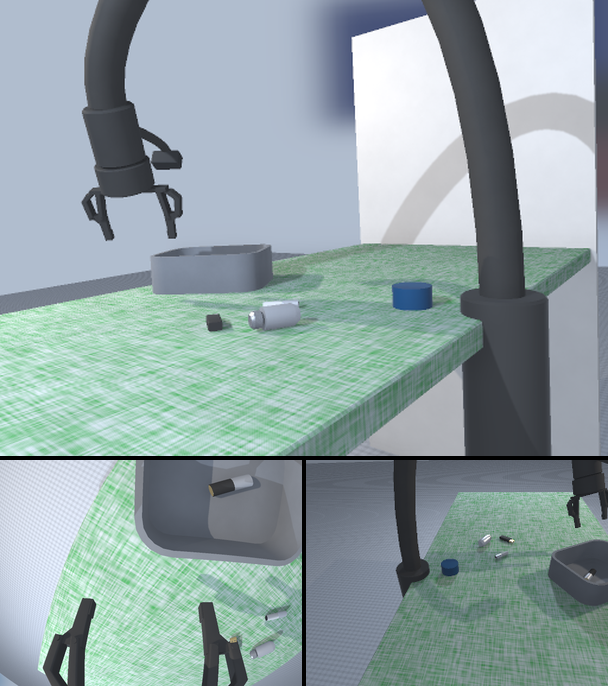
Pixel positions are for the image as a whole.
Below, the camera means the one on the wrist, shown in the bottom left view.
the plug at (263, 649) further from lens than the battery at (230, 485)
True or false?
true
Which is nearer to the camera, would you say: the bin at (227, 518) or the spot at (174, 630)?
The bin at (227, 518), I think.
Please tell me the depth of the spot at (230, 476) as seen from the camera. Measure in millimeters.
The camera is 157 mm from the spot at (230, 476).
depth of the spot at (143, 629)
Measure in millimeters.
Close to 272 mm.
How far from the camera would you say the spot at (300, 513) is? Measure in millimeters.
Roughly 126 mm from the viewpoint.
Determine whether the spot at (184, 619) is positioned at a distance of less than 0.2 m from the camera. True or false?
false
